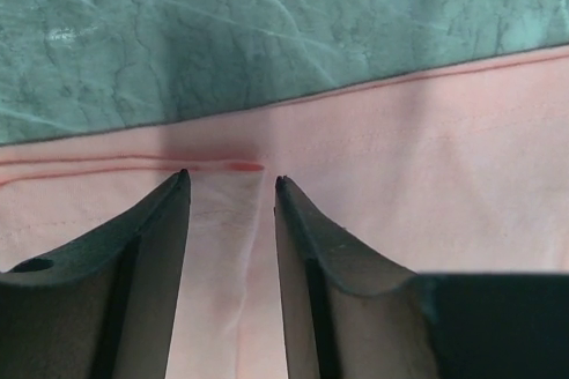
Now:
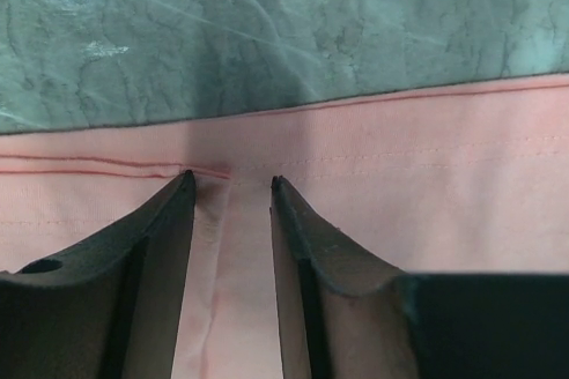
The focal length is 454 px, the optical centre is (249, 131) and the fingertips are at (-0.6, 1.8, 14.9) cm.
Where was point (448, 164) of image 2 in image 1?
[452, 136]
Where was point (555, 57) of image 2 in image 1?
[542, 33]
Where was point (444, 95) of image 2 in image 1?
[447, 74]
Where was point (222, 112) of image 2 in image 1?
[249, 105]
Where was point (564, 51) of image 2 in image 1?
[550, 28]
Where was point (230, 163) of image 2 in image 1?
[257, 151]
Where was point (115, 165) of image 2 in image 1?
[153, 161]
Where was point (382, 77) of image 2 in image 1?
[392, 62]
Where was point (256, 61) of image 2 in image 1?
[278, 56]
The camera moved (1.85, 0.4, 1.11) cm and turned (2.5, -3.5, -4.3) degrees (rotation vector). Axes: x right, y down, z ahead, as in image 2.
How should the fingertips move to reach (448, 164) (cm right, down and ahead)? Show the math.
In image 1: (452, 136)
Lens distortion: small
Without the rotation = (452, 136) rotated by (-2.5, 3.5, 4.3) degrees = (485, 173)
Disparity in x = 485 - 448 = 37 px
Pixels from centre = 485 - 249 = 236 px
Depth = (focal length · move right - pixels from centre · move ahead) / disparity = (454 · 1.85 - 236 · 1.11) / 37 = (839.9 - 261.96) / 37 = 577.94 / 37 = 15.6 cm
Right of the camera = (x - centre x) · depth / focal length = (448 - 249) · 15.6 / 454 = 6.8 cm
Down from the camera = (y - centre y) · depth / focal length = (164 - 131) · 15.6 / 454 = 1.1 cm
From the fingertips = (right, down, depth) - fingertips = (6.8, 1.1, 15.6) - (-0.6, 1.8, 14.9) = (7.4, -0.7, 0.7) cm
Between the fingers? no
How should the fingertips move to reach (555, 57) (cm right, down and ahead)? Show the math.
In image 1: (542, 33)
Lens distortion: small
Without the rotation = (542, 33) rotated by (-2.5, 3.5, 4.3) degrees = (587, 74)
Disparity in x = 587 - 555 = 32 px
Pixels from centre = 587 - 249 = 338 px
Depth = (focal length · move right - pixels from centre · move ahead) / disparity = (454 · 1.85 - 338 · 1.11) / 32 = (839.9 - 375.18) / 32 = 464.72 / 32 = 14.5 cm
Right of the camera = (x - centre x) · depth / focal length = (555 - 249) · 14.5 / 454 = 9.8 cm
Down from the camera = (y - centre y) · depth / focal length = (57 - 131) · 14.5 / 454 = -2.4 cm
From the fingertips = (right, down, depth) - fingertips = (9.8, -2.4, 14.5) - (-0.6, 1.8, 14.9) = (10.4, -4.2, -0.4) cm
Between the fingers? no
